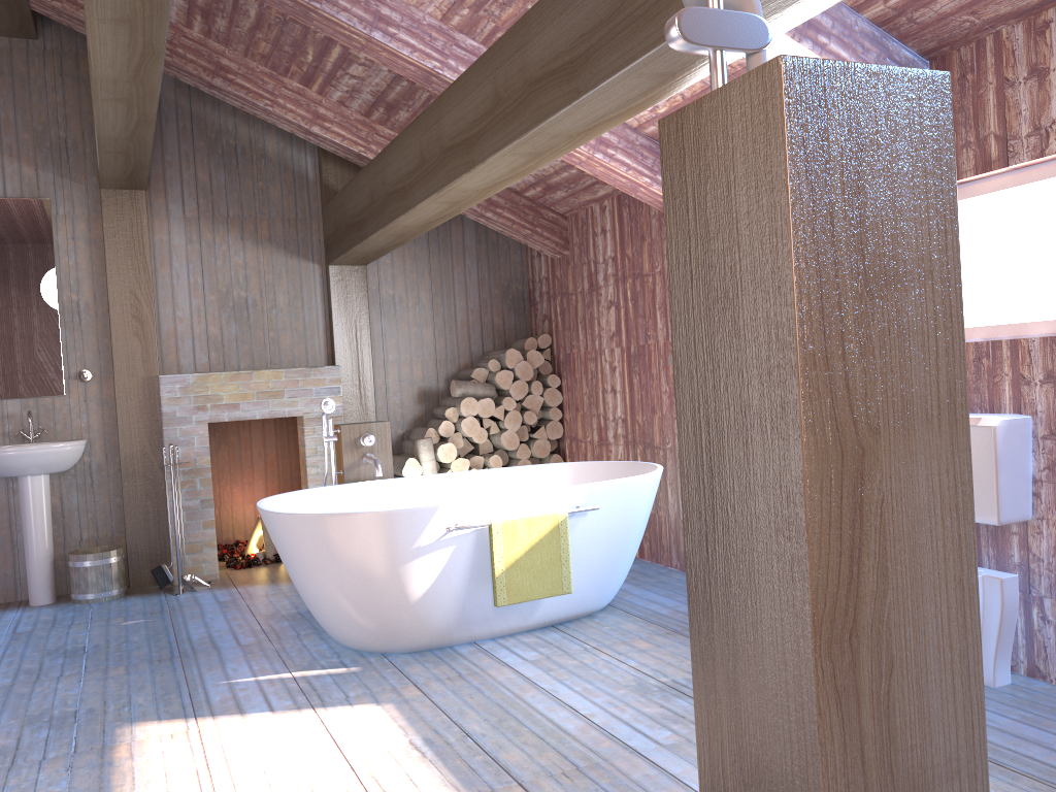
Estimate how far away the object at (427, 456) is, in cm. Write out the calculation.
Edge pixels: (421, 438), (429, 475)
Real span ≈ 24.7 cm
Apparent span = √((429 − 421)² + (475 − 438)²) = 38 px
Focal length ≈ 910 px
Distance from the camera = focal length × real span ÷ apparent span = 910 × 24.7 ÷ 38 = 591.5 cm
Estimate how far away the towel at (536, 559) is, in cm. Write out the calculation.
Edge pixels: (531, 517), (531, 601)
Real span ≈ 35.4 cm
Apparent span = 601 − 517 = 84 px
Distance from the camera = focal length × real span ÷ apparent span = 910 × 35.4 ÷ 84 = 383.5 cm
